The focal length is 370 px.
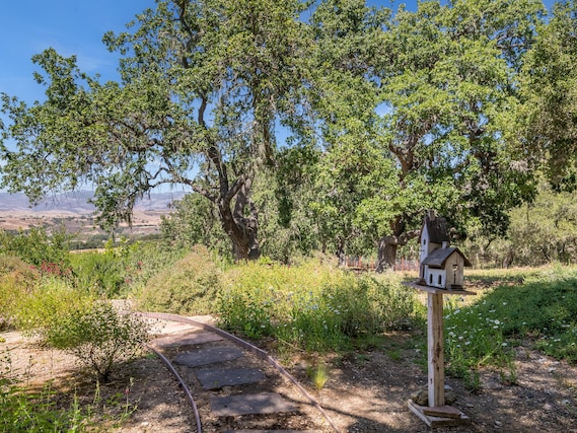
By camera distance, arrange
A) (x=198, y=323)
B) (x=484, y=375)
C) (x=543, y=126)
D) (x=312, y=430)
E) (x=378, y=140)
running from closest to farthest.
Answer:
1. (x=312, y=430)
2. (x=484, y=375)
3. (x=198, y=323)
4. (x=543, y=126)
5. (x=378, y=140)

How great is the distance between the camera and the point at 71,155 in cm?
1081

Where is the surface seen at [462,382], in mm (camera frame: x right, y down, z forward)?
(2270, 2167, 4943)

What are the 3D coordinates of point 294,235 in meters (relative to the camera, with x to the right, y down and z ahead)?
(0.30, 0.98, 18.97)

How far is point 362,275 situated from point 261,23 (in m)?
8.94

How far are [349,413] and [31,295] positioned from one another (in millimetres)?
6420

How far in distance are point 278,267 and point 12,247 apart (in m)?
8.17

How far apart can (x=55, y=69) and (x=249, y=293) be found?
1010cm

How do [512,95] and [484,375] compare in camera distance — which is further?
[512,95]

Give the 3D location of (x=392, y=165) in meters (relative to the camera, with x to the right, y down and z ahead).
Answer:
(3.62, -1.76, 13.09)

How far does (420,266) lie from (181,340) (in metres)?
4.29

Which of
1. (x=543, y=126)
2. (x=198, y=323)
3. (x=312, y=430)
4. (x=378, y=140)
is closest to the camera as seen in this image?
(x=312, y=430)

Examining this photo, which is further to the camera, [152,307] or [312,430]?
[152,307]

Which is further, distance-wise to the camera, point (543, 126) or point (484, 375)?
point (543, 126)

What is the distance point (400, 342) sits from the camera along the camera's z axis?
6571mm

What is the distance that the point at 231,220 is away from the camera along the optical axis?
14489 mm

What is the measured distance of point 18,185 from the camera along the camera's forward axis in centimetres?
1123

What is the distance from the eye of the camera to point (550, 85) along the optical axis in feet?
30.6

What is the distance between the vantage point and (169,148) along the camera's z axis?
1205 centimetres

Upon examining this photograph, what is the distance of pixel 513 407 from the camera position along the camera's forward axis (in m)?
4.23

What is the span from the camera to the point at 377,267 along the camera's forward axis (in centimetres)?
1526

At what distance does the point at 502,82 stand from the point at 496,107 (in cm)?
118

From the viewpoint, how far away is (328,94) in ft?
44.0
